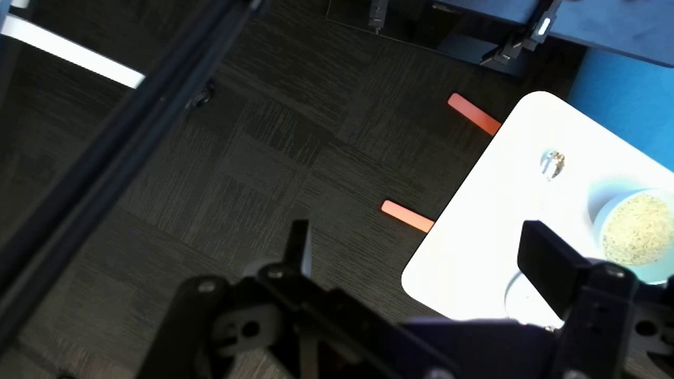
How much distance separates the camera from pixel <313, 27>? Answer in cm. Approximately 121.3 centimetres.
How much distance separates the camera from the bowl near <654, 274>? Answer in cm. Approximately 61.6 centimetres.
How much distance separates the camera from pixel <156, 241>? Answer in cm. Approximately 138.5 centimetres.
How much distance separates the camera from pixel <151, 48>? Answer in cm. Approximately 127.1 centimetres.
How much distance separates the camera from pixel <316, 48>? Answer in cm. Approximately 122.3 centimetres.
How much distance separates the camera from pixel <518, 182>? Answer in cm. Approximately 65.4 centimetres.
